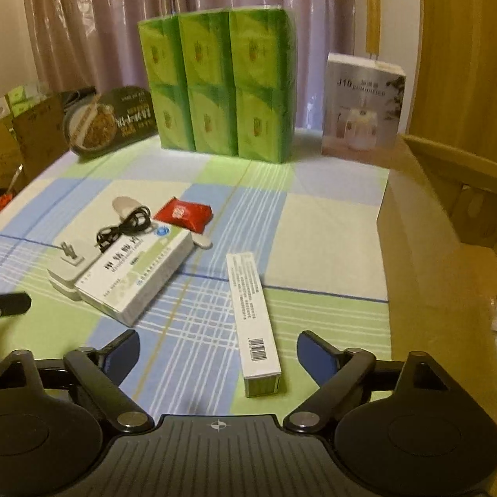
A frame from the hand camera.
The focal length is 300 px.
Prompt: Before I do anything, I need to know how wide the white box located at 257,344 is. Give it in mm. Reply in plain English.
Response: The white box located at 257,344 measures 25 millimeters across.

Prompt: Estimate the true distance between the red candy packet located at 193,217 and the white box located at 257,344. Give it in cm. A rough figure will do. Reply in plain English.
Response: A straight line from the red candy packet located at 193,217 to the white box located at 257,344 would be 19 centimeters long.

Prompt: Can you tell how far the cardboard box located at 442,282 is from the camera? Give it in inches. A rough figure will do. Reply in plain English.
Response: In camera coordinates, the cardboard box located at 442,282 has a depth of 6 inches.

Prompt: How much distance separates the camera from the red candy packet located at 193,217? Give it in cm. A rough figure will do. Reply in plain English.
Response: Looking through the camera, the red candy packet located at 193,217 is about 35 centimeters away.

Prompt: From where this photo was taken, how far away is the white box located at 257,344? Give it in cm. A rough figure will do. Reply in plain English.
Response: From the lens, the white box located at 257,344 is about 20 centimeters away.

